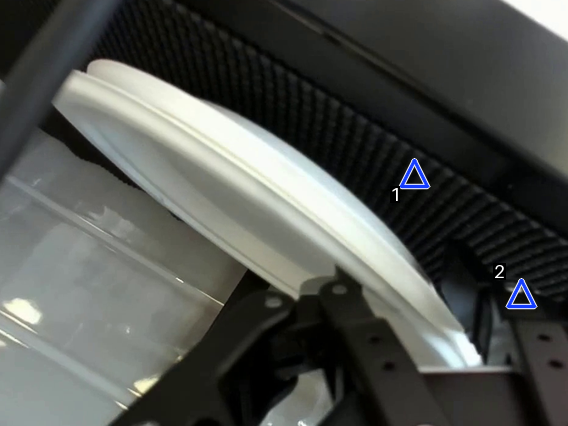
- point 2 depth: 118 mm
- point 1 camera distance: 160 mm
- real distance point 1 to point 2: 58 mm
